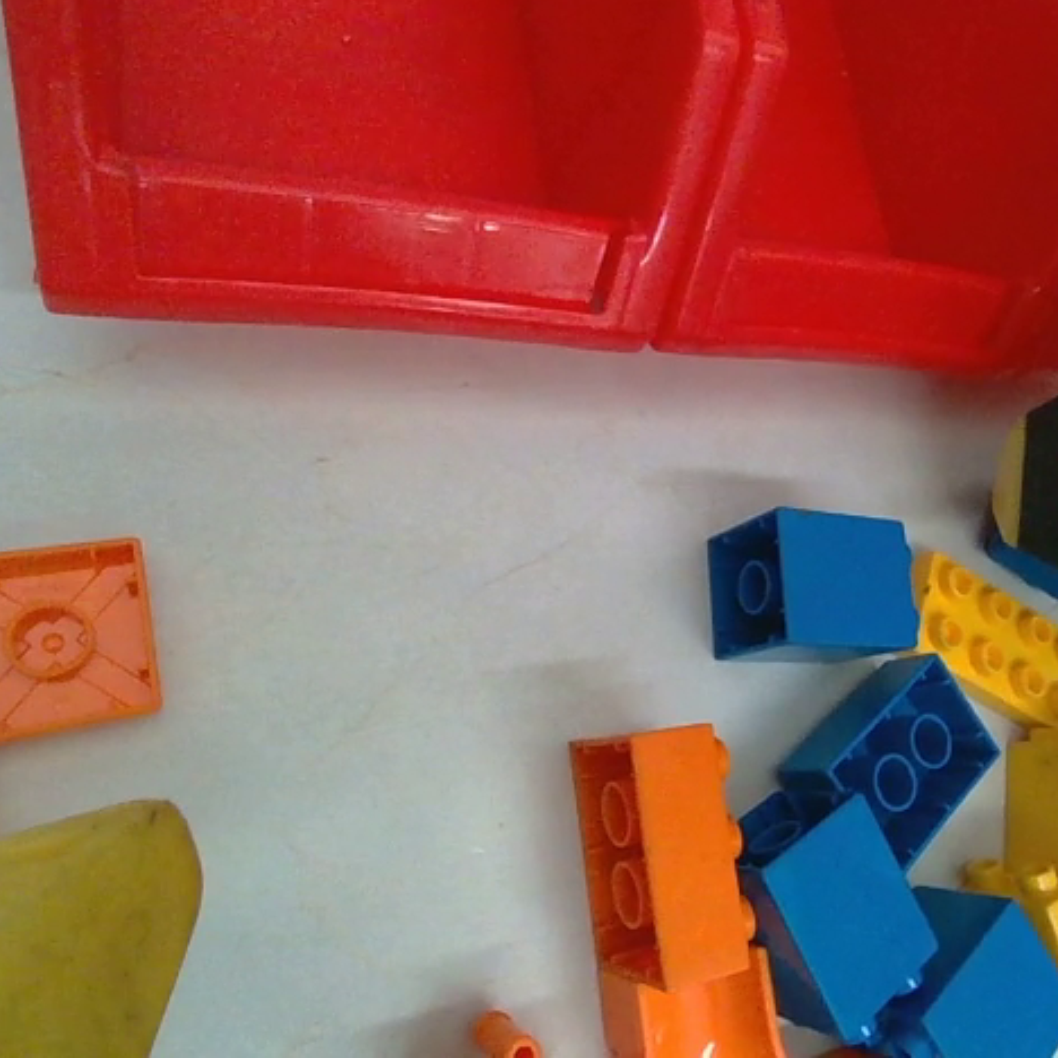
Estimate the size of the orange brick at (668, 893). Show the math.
True size ≈ 4.7 cm
Endpoints: (646, 734), (681, 987)
Size in pixels = √((681 - 646)² + (987 - 734)²) = 255 px
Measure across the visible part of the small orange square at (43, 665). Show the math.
True size ≈ 3.2 cm
Endpoints: (29, 549), (52, 731)
Size in pixels = √((52 - 29)² + (731 - 549)²) = 183 px
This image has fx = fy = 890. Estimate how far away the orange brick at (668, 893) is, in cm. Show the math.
Depth = focal length × true size / size in pixels = 890 × 4.7 / 255 = 16.4 cm
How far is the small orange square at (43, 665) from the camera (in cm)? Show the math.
Depth = focal length × true size / size in pixels = 890 × 3.2 / 183 = 15.6 cm
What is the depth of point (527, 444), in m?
0.215
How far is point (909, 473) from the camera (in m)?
0.269
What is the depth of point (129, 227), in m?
0.149
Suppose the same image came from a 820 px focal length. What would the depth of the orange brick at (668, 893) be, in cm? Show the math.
Depth = focal length × true size / size in pixels = 820 × 4.7 / 255 = 15.1 cm
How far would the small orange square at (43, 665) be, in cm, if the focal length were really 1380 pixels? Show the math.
Depth = focal length × true size / size in pixels = 1380 × 3.2 / 183 = 24.1 cm
